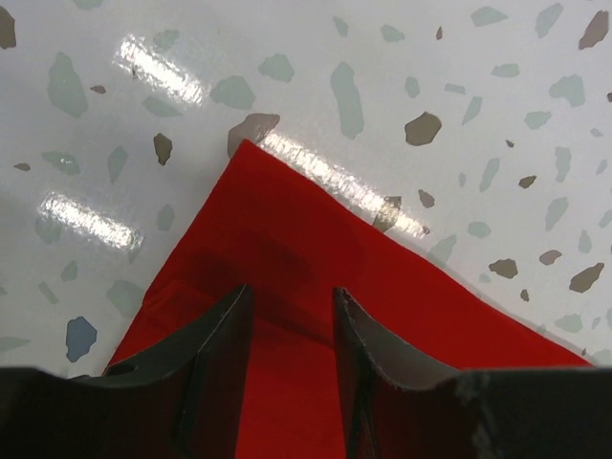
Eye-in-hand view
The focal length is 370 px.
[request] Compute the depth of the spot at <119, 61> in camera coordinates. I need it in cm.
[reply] 14.1 cm.
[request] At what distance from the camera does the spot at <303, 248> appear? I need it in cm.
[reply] 17.2 cm.
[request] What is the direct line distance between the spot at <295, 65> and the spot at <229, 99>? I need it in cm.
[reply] 3.1 cm.
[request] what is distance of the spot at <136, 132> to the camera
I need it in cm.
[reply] 14.8 cm.
